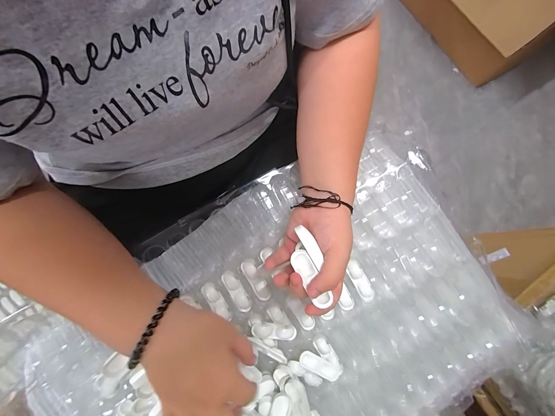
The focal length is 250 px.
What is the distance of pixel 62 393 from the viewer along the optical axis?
11.97 inches

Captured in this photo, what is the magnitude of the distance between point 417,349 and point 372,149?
28.7 centimetres

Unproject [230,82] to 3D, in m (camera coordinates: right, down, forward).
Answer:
(-0.041, -0.110, 0.222)

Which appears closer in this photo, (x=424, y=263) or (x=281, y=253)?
(x=281, y=253)

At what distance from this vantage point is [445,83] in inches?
45.59

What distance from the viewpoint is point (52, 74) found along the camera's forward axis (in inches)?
6.42

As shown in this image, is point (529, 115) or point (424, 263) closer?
point (424, 263)

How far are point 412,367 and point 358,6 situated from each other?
0.453m

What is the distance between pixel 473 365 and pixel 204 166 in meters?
0.460

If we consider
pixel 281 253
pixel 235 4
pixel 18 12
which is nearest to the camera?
pixel 18 12

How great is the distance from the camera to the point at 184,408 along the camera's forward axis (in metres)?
0.241

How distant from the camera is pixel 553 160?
3.674 ft

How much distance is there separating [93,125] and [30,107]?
1.33 inches

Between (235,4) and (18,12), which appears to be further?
(235,4)

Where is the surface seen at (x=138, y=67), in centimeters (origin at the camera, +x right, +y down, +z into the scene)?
(-10.5, -10.6, 19.1)

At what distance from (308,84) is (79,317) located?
342 millimetres

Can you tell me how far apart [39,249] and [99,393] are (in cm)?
20.7

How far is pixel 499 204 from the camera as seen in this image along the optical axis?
107.1 centimetres

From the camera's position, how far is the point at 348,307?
1.182ft

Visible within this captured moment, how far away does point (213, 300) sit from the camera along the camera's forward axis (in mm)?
348

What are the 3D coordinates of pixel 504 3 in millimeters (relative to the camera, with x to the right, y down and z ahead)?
(780, -703, 870)

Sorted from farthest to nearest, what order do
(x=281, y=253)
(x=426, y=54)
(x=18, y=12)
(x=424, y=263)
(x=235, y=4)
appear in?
(x=426, y=54)
(x=424, y=263)
(x=281, y=253)
(x=235, y=4)
(x=18, y=12)

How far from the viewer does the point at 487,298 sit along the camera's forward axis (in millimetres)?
346
